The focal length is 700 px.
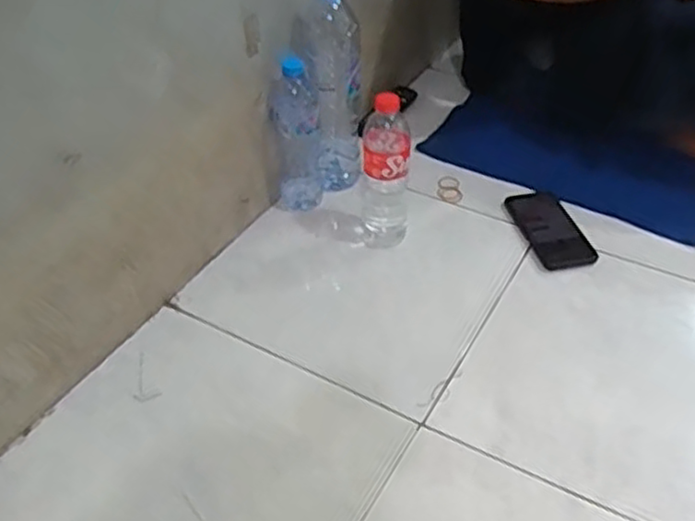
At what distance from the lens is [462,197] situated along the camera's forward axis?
1091 millimetres

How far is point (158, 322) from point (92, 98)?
332 millimetres

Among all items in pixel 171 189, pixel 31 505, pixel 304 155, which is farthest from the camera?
pixel 304 155

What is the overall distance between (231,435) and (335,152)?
509mm

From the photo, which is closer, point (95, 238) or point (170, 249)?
point (95, 238)

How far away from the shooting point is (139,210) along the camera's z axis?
80.6 centimetres

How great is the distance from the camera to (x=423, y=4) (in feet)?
4.027

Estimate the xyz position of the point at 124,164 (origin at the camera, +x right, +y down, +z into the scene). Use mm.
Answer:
(-239, -103, 750)

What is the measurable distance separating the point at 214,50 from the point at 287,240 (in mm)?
295

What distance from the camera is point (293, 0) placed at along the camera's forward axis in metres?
0.920

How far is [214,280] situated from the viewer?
3.139ft

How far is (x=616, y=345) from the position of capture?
2.825ft

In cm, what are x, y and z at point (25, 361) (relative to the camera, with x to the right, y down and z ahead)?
(-34.5, 10.8, 74.9)

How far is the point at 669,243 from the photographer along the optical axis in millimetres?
1006

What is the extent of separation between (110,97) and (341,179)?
19.30 inches

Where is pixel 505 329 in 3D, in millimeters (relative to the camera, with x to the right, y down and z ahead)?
(203, 88, 896)

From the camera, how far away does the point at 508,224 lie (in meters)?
1.049

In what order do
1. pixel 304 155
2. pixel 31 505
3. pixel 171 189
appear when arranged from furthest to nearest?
pixel 304 155 > pixel 171 189 > pixel 31 505

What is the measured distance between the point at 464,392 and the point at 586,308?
8.68 inches

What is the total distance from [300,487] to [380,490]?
0.270 feet

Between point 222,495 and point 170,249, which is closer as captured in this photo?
point 222,495

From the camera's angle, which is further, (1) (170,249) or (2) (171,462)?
(1) (170,249)

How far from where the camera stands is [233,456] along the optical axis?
745mm
